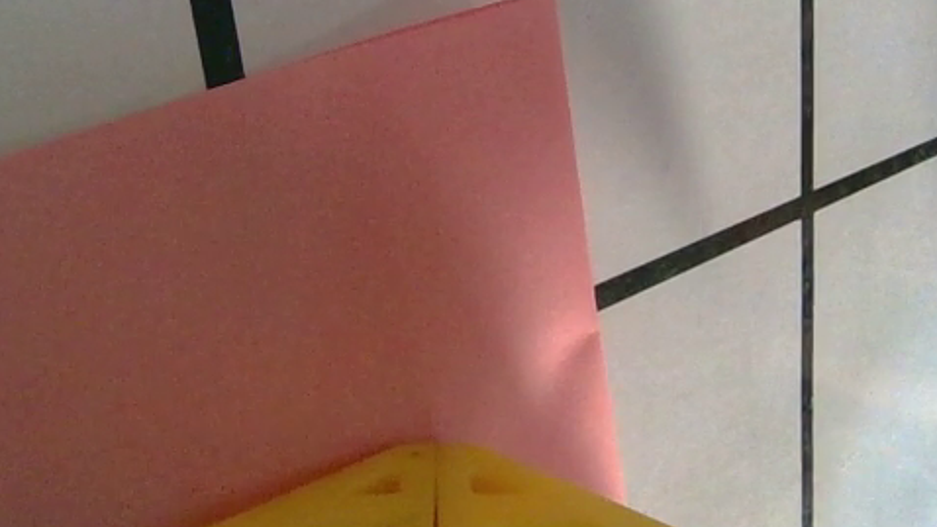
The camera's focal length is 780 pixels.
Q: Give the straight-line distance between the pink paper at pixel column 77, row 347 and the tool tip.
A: about 4.5 cm
